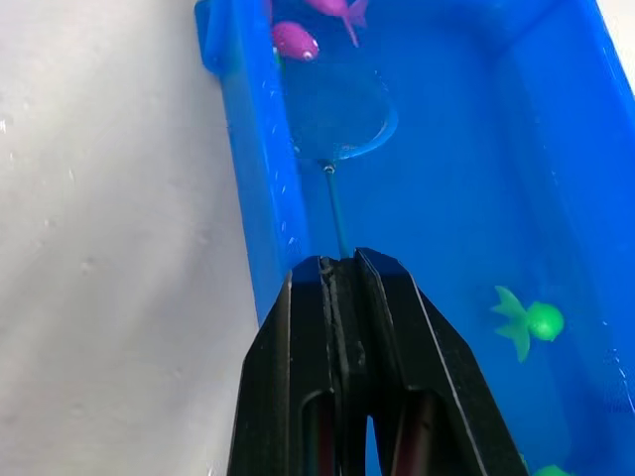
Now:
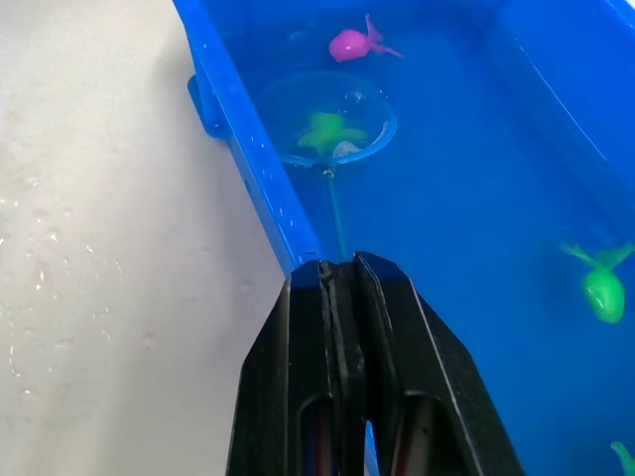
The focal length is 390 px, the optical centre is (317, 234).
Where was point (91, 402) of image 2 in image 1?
out of view
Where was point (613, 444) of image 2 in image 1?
hidden
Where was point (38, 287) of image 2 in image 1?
out of view
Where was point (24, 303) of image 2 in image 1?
out of view
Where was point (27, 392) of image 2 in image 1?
out of view
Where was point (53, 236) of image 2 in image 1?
out of view
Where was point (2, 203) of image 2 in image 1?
out of view
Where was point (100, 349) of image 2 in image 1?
out of view
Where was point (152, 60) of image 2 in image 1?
out of view
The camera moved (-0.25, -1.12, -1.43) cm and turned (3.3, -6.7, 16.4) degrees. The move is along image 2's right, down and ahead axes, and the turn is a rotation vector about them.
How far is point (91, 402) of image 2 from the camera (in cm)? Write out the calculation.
Match in image 1: out of view, so can't triangulate
Estimated depth ~ 16.4 cm
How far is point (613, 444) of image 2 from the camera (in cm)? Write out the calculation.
Match in image 1: hidden, so can't triangulate
Estimated depth ~ 16.0 cm
